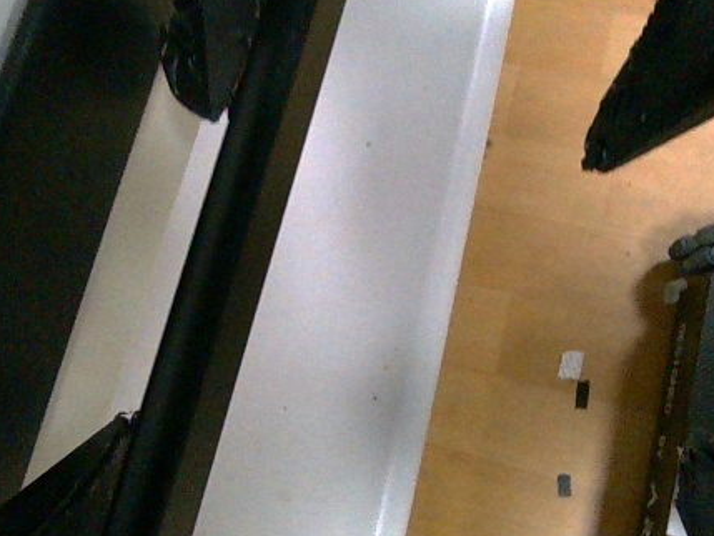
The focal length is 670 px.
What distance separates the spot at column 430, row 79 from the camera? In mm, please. 263 millimetres.
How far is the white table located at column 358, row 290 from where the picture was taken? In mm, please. 248 millimetres.
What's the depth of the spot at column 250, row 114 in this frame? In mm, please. 90 millimetres.
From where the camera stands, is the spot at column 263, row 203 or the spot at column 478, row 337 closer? The spot at column 263, row 203.
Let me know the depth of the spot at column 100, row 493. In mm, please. 88 millimetres.
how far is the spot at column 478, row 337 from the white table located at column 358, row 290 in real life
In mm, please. 723 millimetres.
